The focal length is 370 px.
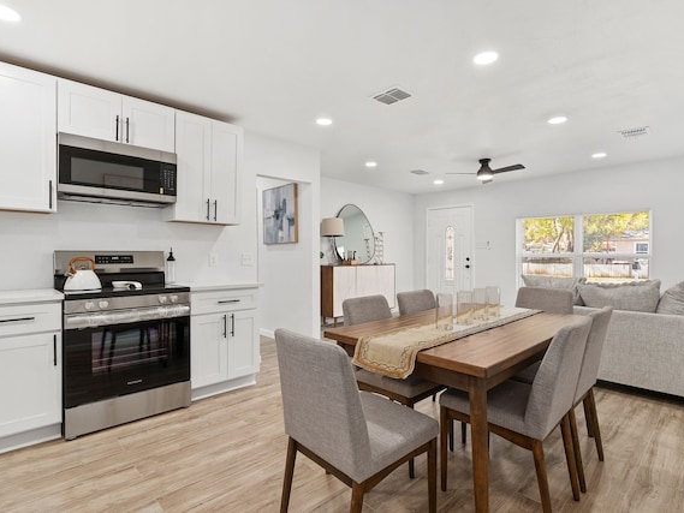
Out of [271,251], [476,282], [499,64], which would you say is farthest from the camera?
[476,282]

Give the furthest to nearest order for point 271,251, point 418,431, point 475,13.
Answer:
point 271,251
point 475,13
point 418,431

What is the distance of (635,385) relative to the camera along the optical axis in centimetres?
310

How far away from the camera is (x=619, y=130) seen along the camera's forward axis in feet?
12.7

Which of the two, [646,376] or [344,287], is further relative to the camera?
[344,287]

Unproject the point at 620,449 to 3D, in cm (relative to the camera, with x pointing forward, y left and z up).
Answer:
(230, -174, -120)

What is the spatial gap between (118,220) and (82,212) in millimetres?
251

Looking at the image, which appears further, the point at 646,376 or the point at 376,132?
the point at 376,132

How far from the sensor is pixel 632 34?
7.09ft

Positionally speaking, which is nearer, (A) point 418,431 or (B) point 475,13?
(A) point 418,431

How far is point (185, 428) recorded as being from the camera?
2602 millimetres

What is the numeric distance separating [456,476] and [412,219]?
6296 millimetres

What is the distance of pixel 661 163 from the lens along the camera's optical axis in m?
5.09

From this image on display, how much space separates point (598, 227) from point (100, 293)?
651 cm

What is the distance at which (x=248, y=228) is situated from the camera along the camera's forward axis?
12.5 feet

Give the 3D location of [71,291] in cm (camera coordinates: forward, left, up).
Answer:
(250, 183, -24)

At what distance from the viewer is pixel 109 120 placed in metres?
2.74

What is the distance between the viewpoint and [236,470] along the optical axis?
2.11m

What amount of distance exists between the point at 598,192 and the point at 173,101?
19.4ft

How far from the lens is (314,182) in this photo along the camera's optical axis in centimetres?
442

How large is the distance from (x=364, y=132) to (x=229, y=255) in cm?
190

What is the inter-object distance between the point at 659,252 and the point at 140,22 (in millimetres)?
6442

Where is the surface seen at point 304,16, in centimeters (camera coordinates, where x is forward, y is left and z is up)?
(200, 20, 130)
